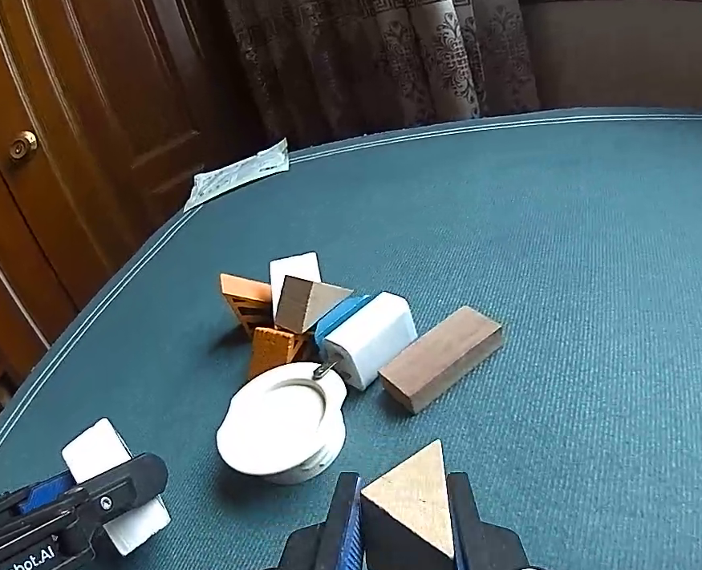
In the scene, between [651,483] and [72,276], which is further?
[72,276]

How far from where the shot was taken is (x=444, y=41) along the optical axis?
0.672 metres

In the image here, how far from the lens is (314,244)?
15.93 inches

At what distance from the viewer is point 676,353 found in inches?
7.65

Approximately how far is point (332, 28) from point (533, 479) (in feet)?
2.857

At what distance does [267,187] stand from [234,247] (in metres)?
0.132

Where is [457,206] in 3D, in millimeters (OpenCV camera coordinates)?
(82, -63, 378)

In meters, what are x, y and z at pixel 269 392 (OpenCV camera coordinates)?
(-0.041, 0.052, 0.240)

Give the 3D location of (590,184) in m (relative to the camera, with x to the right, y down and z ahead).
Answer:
(0.181, -0.083, 0.345)

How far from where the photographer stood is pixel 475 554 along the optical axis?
78mm

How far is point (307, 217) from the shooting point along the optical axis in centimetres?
45.5

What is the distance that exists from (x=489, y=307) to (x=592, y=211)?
121mm

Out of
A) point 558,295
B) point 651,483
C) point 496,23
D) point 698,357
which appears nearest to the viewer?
point 651,483

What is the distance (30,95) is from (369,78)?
2.510ft

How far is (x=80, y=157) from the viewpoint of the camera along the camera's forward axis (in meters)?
1.014

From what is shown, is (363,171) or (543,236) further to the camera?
(363,171)

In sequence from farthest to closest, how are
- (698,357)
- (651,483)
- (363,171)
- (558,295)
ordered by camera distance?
(363,171) > (558,295) > (698,357) > (651,483)

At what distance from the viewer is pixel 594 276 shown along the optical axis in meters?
0.259

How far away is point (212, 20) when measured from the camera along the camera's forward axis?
104.9 centimetres

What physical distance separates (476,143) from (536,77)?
14.06 inches

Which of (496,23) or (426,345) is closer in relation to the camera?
(426,345)

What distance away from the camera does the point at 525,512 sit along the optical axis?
163 millimetres

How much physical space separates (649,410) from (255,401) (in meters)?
0.184
